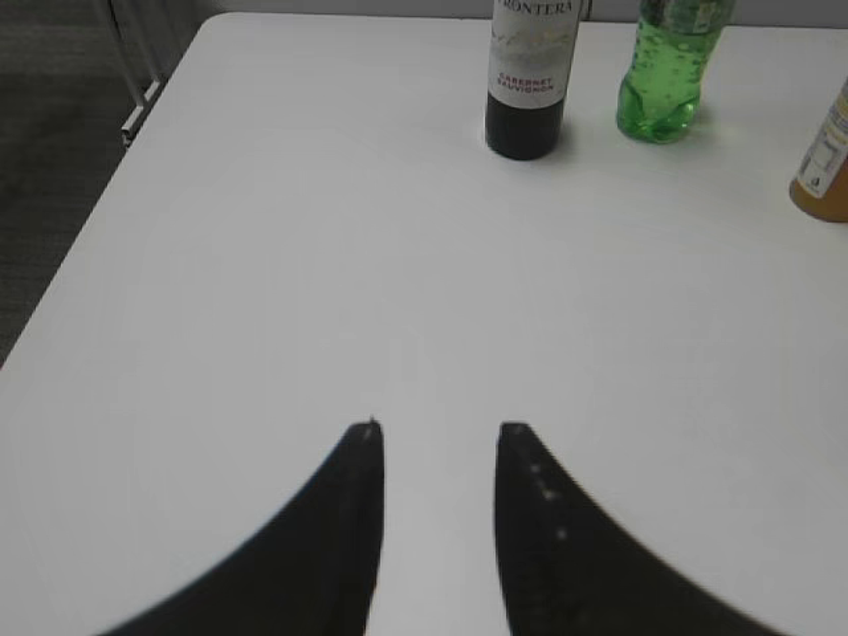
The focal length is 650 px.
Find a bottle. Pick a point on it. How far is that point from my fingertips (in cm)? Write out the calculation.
Where the fingertips would meet: pixel (439, 475), depth ≈ 12.0 cm
Bottle: pixel (679, 32), depth ≈ 49.5 cm
Forward = object depth − fingertip depth = 49.5 − 12.0 = 37.5 cm
Right of the fingertips ≈ 18.8 cm
Down from the fingertips ≈ -23.4 cm
Distance = √(forward² + right² + down²) = √(37.5² + 18.8² + (-23.4)²) = 48.0 cm
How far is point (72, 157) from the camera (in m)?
1.662
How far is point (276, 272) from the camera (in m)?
0.475
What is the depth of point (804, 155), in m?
0.539
